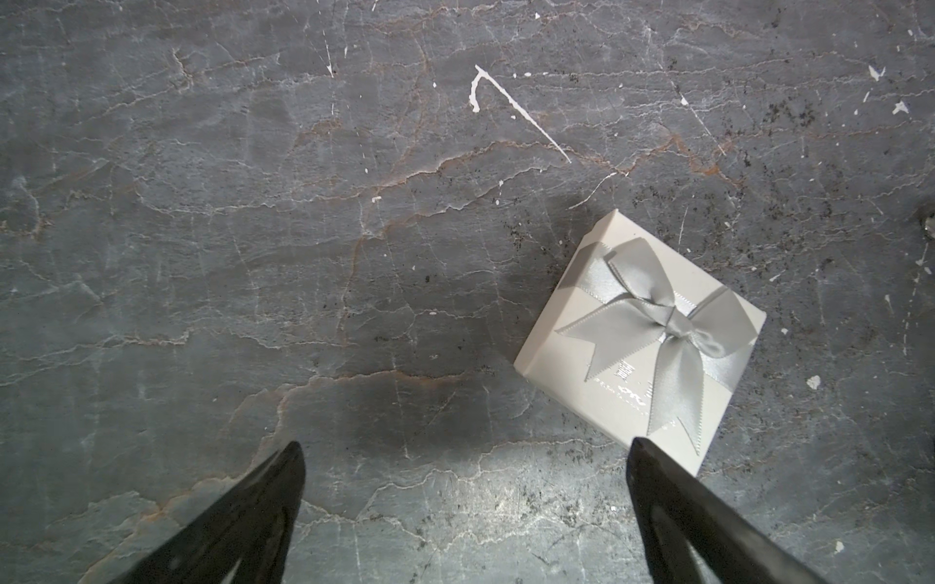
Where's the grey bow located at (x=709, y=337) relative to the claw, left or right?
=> right
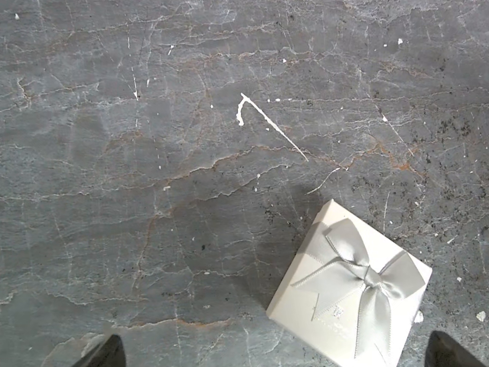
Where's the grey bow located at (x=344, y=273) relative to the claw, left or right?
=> right
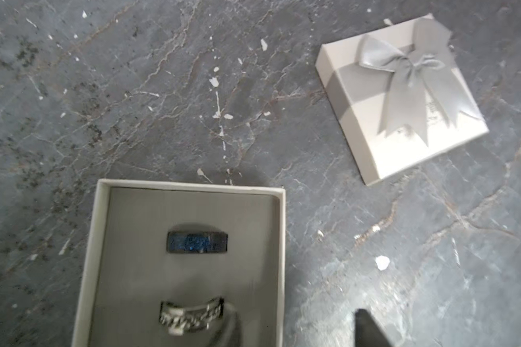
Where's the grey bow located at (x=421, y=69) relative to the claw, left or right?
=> right
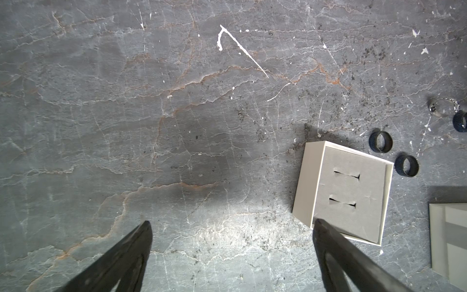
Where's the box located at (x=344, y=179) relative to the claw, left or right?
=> right
